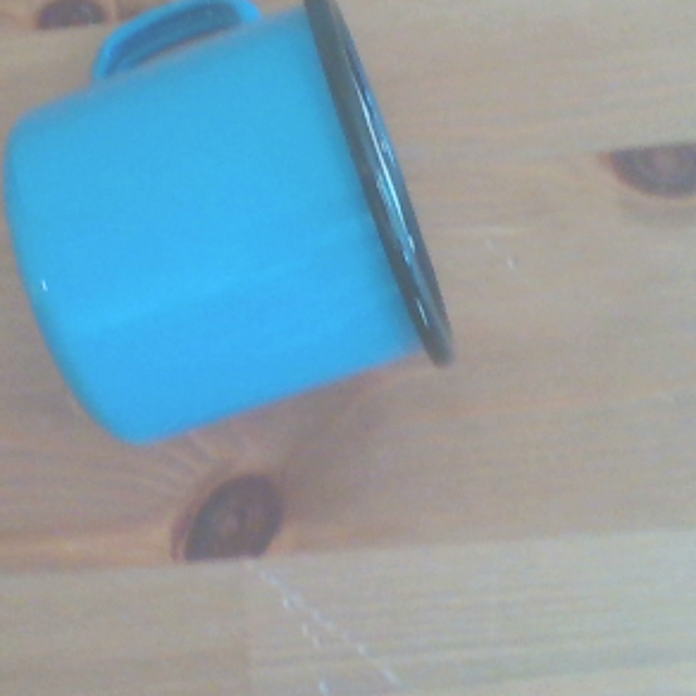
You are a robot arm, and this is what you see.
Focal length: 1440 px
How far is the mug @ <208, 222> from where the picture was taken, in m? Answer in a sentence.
In this image, the depth of the mug @ <208, 222> is roughly 0.291 m.
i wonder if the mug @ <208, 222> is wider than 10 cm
No
